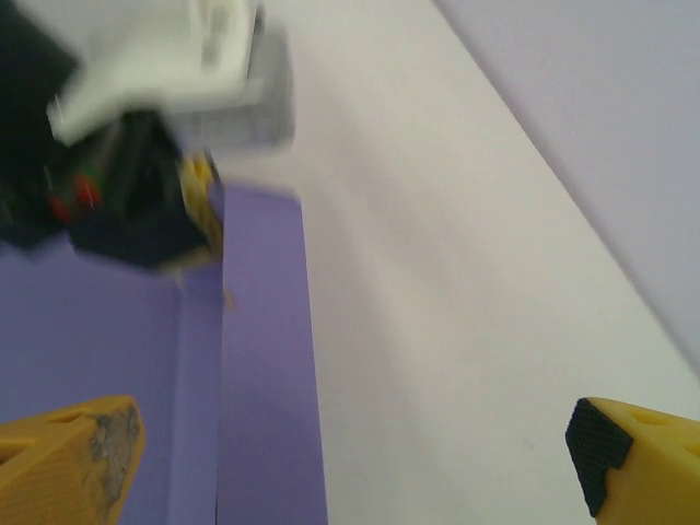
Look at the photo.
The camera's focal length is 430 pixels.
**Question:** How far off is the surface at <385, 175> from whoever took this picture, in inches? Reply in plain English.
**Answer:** From the lens, the surface at <385, 175> is about 14.9 inches away.

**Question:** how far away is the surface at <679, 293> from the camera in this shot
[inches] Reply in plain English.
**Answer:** The camera sees the surface at <679, 293> at a depth of 17.8 inches.

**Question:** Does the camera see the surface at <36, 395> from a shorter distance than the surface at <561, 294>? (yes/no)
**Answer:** Yes.

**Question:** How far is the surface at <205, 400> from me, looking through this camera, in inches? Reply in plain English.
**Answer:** The camera sees the surface at <205, 400> at a depth of 10.1 inches.

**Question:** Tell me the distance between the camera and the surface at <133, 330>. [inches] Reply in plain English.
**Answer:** From the lens, the surface at <133, 330> is about 10.1 inches away.

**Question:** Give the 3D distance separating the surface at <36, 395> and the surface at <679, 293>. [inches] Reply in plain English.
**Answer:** The segment joining the surface at <36, 395> and the surface at <679, 293> has a length of 22.3 inches.

